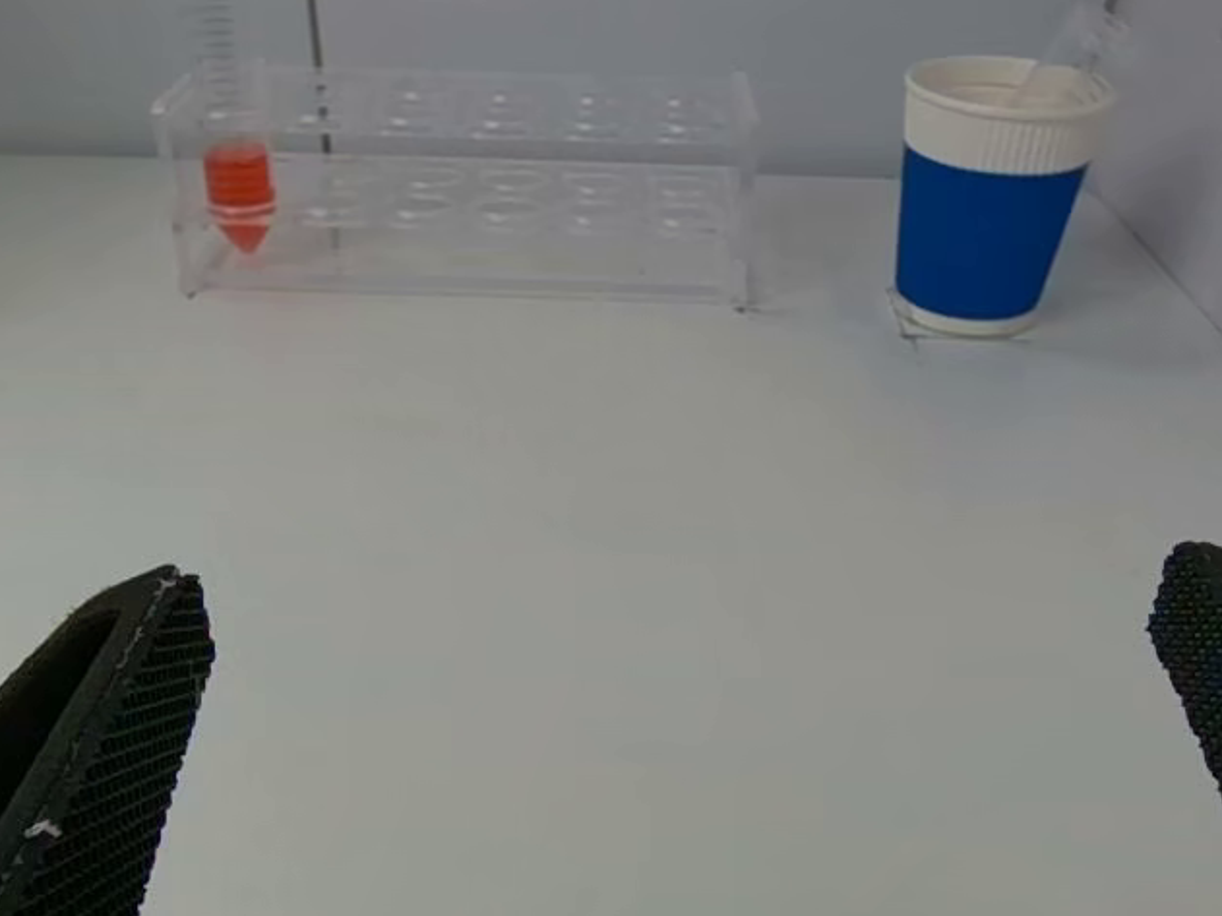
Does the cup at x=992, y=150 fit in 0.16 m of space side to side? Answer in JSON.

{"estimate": true}

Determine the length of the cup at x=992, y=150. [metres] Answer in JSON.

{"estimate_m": 0.109}

